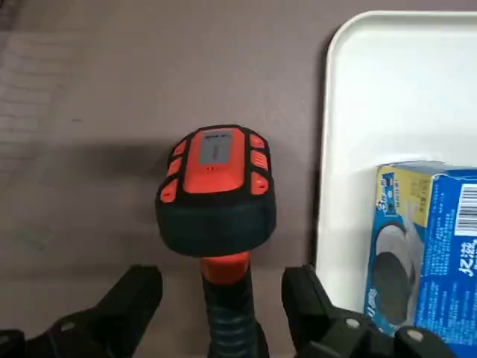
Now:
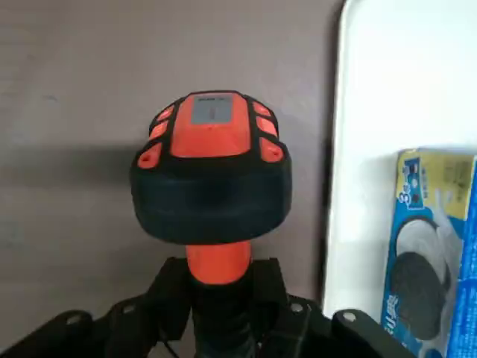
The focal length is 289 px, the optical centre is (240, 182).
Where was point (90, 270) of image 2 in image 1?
[112, 268]
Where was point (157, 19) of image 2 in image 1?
[170, 53]
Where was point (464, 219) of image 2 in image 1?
[425, 226]
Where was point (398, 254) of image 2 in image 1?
[377, 253]
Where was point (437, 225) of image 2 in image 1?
[406, 230]
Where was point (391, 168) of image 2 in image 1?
[372, 180]
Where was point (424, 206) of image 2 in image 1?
[397, 214]
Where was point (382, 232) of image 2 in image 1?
[364, 234]
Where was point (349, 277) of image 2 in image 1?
[336, 273]
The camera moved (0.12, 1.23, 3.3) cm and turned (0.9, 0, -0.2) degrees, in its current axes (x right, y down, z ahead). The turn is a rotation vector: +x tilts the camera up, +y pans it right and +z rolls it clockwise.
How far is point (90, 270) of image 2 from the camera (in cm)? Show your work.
Same point in image 1: (112, 268)
Lens distortion: small
Without the rotation = (112, 268) rotated by (-0.9, 0, 0.2) degrees = (111, 273)
Disparity in x = 111 - 90 = 21 px
Pixels from centre = 111 - 240 = -129 px
Depth = (focal length · move right - pixels from centre · move ahead) / disparity = (289 · 0.12 - (-129) · 3.3) / 21 = (34.68 - (-425.7)) / 21 = 460.38 / 21 = 21.9 cm
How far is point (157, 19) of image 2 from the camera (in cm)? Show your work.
Same point in image 1: (170, 53)
Lens distortion: small
Without the rotation = (170, 53) rotated by (-0.9, 0, 0.2) degrees = (171, 58)
Disparity in y = 58 - 19 = 39 px
Pixels from centre = 58 - 182 = -124 px
Depth = (focal length · move down - pixels from centre · move ahead) / disparity = (289 · 1.23 - (-124) · 3.3) / 39 = (355.47 - (-409.2)) / 39 = 764.67 / 39 = 19.6 cm
